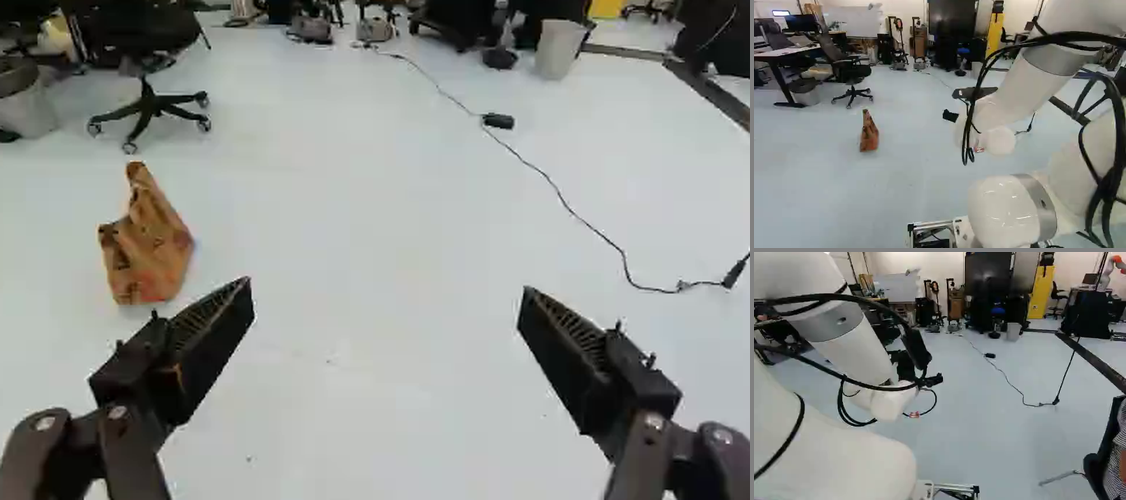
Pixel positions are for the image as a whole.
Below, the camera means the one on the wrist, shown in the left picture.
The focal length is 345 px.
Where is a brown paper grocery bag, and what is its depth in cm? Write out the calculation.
Pixel: (145, 241)
Edge pixels: (99, 242), (184, 223)
Apparent span = sqrt((184 - 99)^2 + (242 - 223)^2) = 87 px
True span: about 30.2 cm
Depth = focal length * true span / apparent span = 345 * 30.2 / 87 = 119.8 cm
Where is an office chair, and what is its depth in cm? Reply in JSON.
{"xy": [141, 27], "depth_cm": 165.7}
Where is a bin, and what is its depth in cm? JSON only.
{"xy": [13, 97], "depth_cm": 179.5}
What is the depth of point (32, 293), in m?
1.164
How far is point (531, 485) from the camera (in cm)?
79.8
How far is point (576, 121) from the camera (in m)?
2.230
